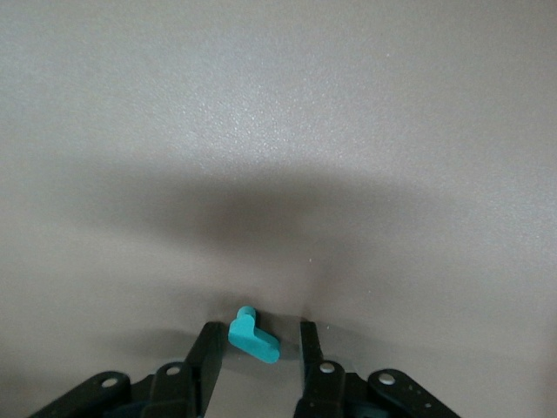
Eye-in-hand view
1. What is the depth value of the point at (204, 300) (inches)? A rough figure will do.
About 6 in
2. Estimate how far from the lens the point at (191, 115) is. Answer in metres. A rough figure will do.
About 0.14 m
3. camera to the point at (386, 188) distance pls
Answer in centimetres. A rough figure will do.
About 14 cm
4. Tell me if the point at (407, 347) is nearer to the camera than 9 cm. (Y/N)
N
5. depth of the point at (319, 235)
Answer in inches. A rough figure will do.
About 6 in
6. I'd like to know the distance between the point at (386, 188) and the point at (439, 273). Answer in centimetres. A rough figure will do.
About 5 cm
